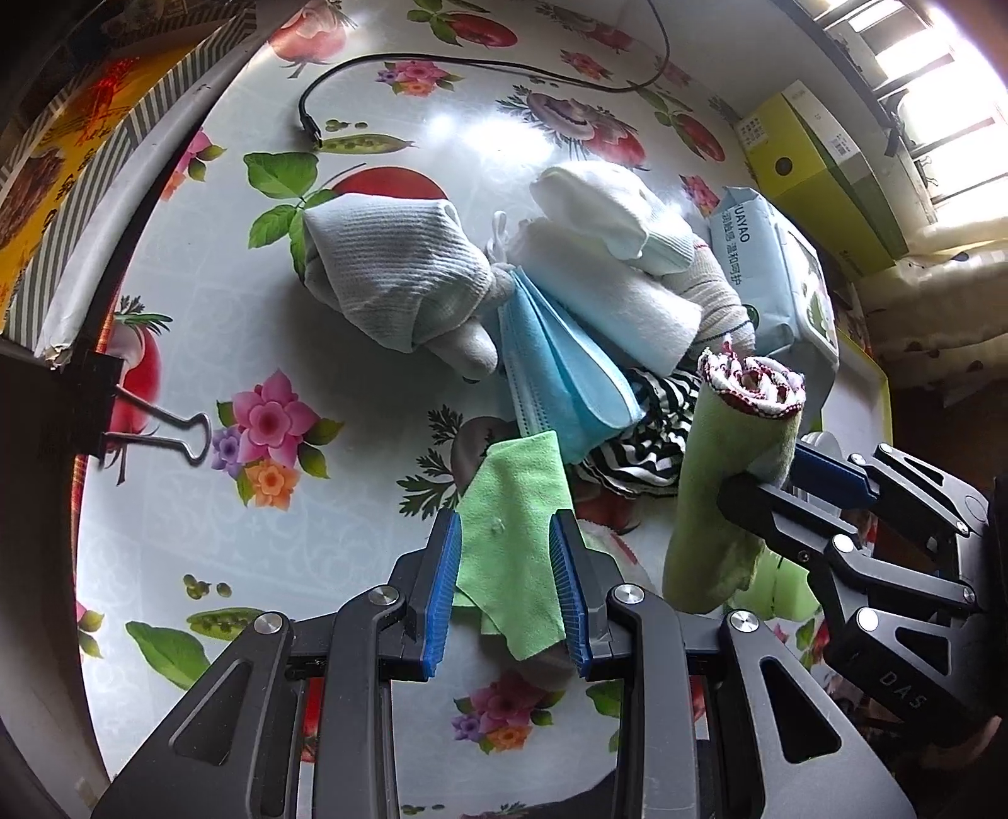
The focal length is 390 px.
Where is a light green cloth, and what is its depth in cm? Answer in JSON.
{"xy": [505, 510], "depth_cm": 15.1}
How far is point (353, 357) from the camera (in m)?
0.158
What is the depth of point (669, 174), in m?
0.245
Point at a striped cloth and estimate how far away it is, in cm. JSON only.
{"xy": [638, 462], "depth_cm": 18.0}
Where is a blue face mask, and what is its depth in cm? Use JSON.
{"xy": [568, 388], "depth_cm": 15.6}
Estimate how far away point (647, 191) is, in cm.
15.9
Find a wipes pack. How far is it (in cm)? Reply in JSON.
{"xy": [768, 260], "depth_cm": 19.3}
